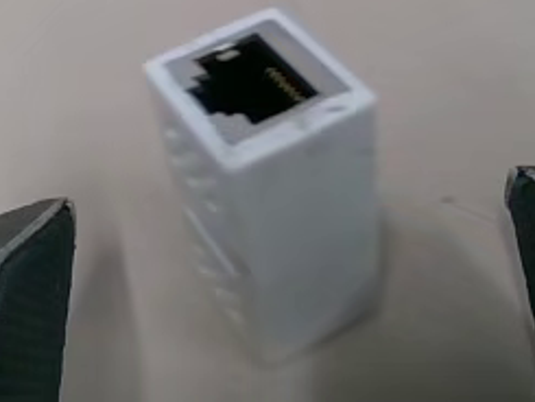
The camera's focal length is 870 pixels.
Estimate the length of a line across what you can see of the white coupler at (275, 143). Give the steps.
True size ≈ 3.9 cm
Edge pixels: (238, 21), (333, 332)
Size in the image = √((333 − 238)² + (332 − 21)²) = 325 px
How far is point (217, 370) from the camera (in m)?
0.105
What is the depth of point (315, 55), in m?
0.096
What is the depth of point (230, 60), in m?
0.099
